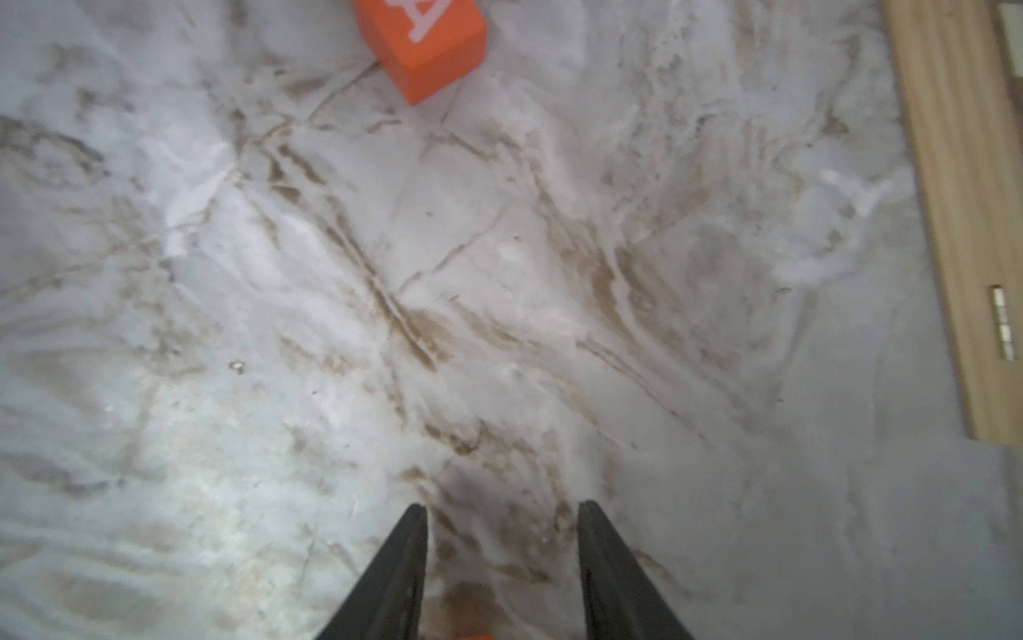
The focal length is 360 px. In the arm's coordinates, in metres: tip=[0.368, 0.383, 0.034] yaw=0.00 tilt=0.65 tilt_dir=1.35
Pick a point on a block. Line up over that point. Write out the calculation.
Block: pixel (425, 44)
Going straight down, the gripper lands at: (498, 505)
Offset right in the picture ≈ -0.025 m
Offset up in the picture ≈ 0.126 m
Picture right, in the arm's axes = (cos(yaw), sin(yaw)) = (cos(0.00), sin(0.00)) = (1.000, 0.000)
Picture up, in the arm's axes = (-sin(yaw), cos(yaw)) = (0.000, 1.000)
Move = offset right × picture right + offset up × picture up = -0.025 × (1.000, 0.000) + 0.126 × (0.000, 1.000) = (-0.025, 0.126) m
New position = tip + move = (0.368, 0.383) + (-0.025, 0.126) = (0.343, 0.509) m
Length of the move = √((-0.025)² + 0.126²) = 0.128 m
Lined up before the move (within 0.02 m)? 0.128 ≥ 0.02, so no
